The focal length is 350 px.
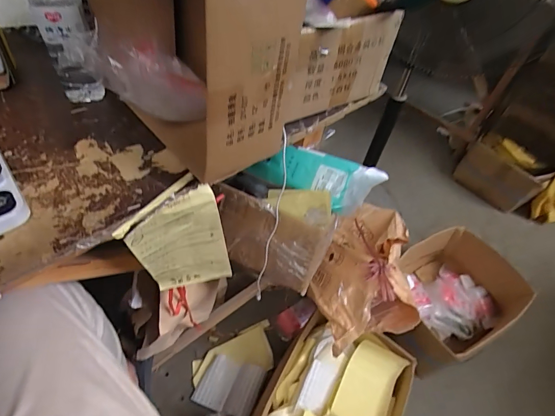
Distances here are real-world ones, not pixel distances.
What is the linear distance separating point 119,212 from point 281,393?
0.738 m

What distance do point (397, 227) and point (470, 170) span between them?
1.121 meters

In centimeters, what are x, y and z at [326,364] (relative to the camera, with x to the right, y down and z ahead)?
(12.9, 41.1, 94.2)

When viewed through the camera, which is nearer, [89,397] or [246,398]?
[89,397]

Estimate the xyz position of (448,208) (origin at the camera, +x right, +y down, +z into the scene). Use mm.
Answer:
(843, -3, 1725)

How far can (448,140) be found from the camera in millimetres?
1905

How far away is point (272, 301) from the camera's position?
1.223 meters

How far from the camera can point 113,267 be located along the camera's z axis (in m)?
0.558

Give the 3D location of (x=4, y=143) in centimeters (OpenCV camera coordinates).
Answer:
(-38.7, -9.3, 48.2)

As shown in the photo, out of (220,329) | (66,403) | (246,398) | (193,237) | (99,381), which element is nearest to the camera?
(66,403)

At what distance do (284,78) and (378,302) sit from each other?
0.677 m

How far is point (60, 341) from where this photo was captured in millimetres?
448

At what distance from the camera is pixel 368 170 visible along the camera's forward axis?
651 mm

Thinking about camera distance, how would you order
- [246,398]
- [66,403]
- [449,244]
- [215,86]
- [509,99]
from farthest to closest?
[509,99]
[449,244]
[246,398]
[66,403]
[215,86]

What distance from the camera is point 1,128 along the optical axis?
494mm

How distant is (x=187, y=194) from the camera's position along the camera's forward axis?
0.456 meters

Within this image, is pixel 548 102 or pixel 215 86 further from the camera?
pixel 548 102

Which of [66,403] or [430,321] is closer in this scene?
[66,403]

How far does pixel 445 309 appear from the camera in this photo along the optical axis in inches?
48.97

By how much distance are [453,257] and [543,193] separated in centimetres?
59.6

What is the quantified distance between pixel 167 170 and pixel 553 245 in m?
1.807

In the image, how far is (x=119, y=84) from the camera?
17.50 inches

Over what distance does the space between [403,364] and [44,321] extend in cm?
83.8
